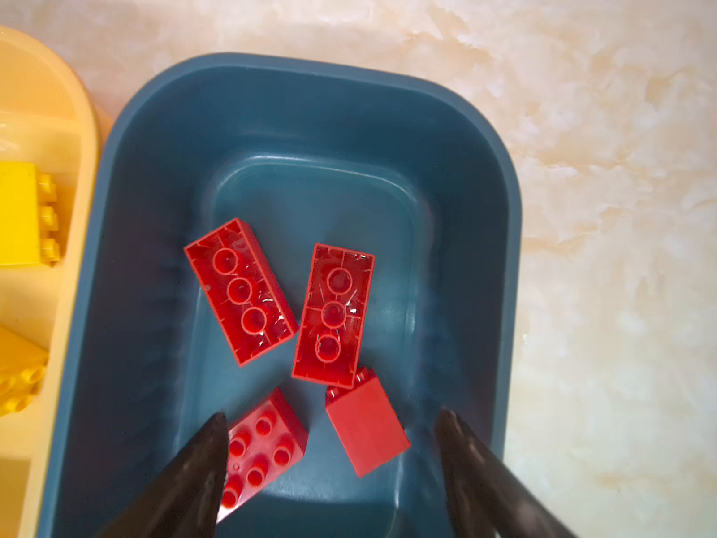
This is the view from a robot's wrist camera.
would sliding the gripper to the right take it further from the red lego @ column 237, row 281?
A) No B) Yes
B
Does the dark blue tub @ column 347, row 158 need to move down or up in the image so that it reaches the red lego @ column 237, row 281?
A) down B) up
A
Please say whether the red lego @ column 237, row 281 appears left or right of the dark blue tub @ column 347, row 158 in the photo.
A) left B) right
A
